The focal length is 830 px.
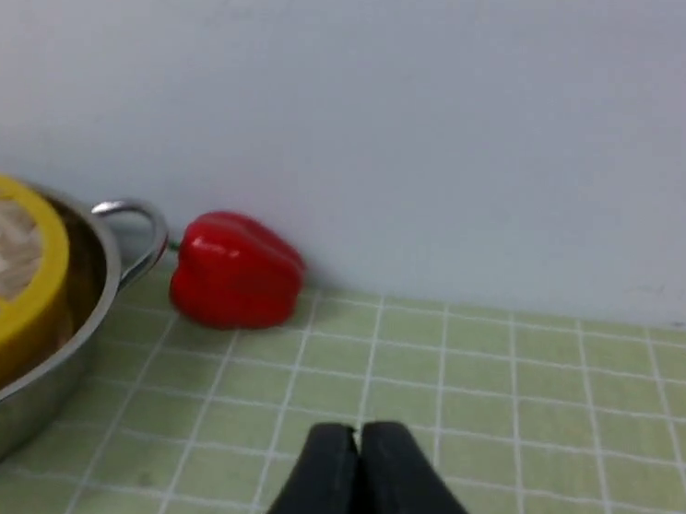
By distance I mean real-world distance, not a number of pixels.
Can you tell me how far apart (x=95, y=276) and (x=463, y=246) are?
25.1 cm

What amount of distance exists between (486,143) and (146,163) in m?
0.238

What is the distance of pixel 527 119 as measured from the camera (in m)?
0.532

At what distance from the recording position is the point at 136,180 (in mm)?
602

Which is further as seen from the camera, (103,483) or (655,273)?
(655,273)

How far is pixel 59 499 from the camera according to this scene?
0.444 metres

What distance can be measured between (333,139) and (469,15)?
120 millimetres

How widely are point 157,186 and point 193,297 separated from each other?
0.095m

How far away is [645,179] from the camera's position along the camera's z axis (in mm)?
543

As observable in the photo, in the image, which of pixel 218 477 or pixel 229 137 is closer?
pixel 218 477

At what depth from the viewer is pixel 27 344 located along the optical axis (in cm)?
45.2

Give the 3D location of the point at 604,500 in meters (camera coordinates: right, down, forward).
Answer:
(0.143, 0.134, 0.460)

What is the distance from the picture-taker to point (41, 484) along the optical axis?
0.454 meters

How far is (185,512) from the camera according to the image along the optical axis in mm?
441

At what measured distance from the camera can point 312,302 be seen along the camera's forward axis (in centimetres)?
61.1

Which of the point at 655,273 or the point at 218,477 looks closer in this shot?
the point at 218,477

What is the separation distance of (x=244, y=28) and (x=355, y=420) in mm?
255

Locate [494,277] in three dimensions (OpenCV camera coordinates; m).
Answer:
(0.109, 0.015, 0.602)

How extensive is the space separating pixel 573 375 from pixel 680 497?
110 millimetres

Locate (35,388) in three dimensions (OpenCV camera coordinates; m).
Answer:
(-0.157, 0.067, 0.426)

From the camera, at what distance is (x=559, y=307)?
60.7 cm
